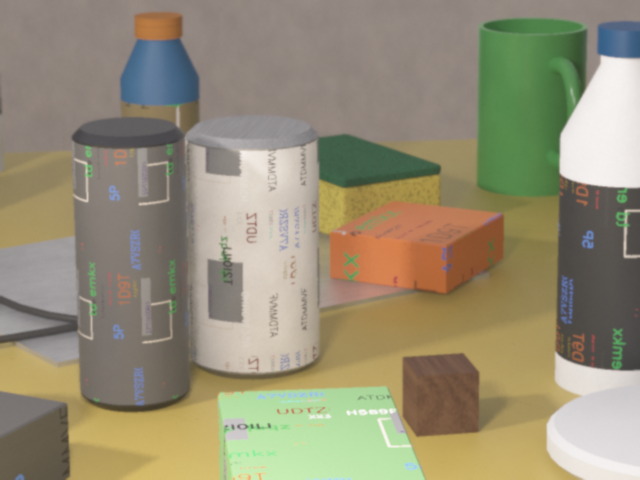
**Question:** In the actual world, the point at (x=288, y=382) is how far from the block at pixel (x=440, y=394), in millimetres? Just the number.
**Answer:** 107

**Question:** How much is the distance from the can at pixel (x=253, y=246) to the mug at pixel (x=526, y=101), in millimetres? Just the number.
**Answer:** 424

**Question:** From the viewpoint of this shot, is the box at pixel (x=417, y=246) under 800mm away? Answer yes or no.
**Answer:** No

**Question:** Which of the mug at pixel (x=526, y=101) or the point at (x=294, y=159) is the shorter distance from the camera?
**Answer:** point at (x=294, y=159)

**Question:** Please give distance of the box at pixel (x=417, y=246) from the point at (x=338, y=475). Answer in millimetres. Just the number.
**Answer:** 490

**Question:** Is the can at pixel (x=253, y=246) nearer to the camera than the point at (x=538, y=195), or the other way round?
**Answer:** can at pixel (x=253, y=246)

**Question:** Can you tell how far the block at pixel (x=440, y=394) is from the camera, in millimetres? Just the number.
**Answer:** 1007

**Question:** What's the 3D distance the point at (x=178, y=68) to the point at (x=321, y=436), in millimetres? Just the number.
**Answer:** 612

